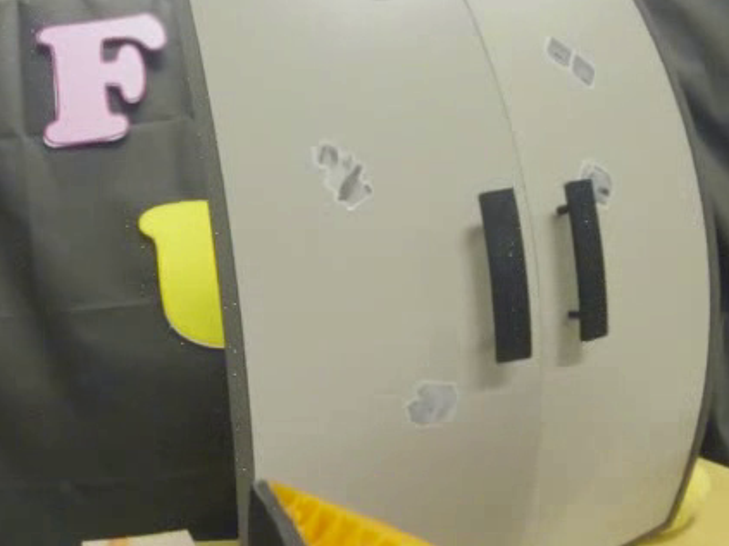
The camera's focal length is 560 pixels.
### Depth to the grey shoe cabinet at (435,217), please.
46.6cm

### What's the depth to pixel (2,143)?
97.1cm

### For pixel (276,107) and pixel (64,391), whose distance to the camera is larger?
Pixel (64,391)

